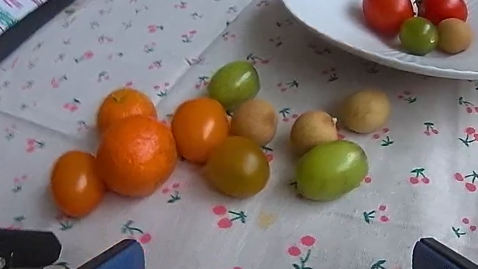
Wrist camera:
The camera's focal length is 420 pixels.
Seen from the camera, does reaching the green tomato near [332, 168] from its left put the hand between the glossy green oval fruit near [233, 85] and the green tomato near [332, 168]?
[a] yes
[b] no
a
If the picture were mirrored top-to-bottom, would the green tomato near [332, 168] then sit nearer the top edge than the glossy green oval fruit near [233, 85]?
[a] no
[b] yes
b
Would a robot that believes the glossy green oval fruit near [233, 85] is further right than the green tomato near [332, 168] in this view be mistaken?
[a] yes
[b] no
a
